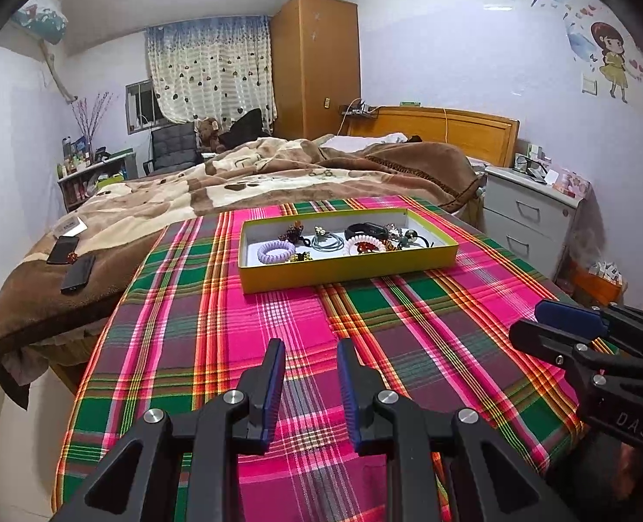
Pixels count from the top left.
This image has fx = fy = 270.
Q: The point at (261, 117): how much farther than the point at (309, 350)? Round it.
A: Depth difference is 222 centimetres.
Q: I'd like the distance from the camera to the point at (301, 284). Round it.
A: I'd say 29 centimetres.
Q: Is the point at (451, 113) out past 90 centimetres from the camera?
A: Yes
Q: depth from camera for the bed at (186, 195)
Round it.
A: Approximately 83 centimetres.
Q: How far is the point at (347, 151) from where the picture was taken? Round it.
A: Around 157 centimetres.
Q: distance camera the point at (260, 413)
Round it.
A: Maybe 7 centimetres.
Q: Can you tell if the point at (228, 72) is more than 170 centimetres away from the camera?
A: Yes
